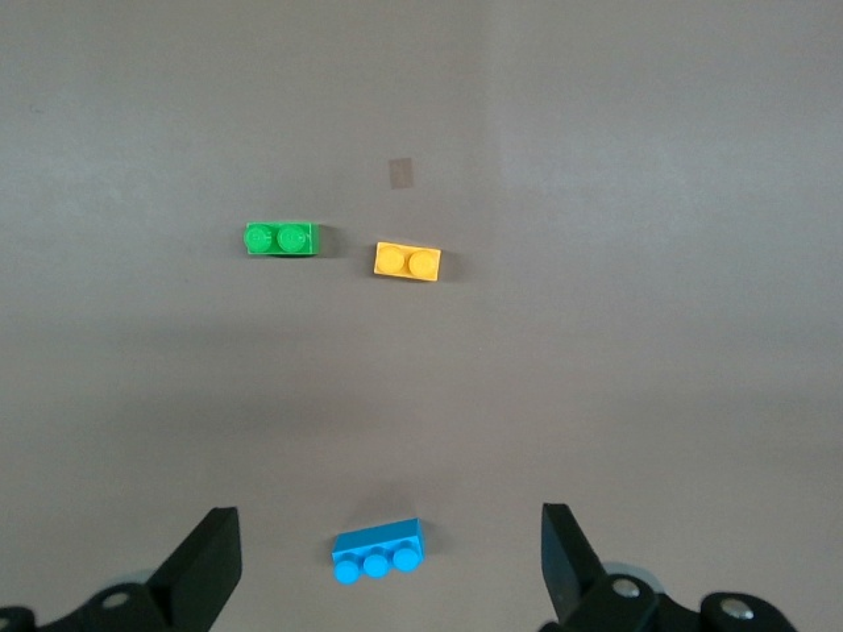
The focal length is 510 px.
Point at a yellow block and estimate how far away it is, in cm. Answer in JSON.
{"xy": [408, 262], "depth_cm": 48.8}
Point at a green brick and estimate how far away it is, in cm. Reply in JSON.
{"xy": [265, 237], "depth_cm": 47.9}
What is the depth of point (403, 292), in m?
0.540
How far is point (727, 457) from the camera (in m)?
0.568
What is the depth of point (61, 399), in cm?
55.3
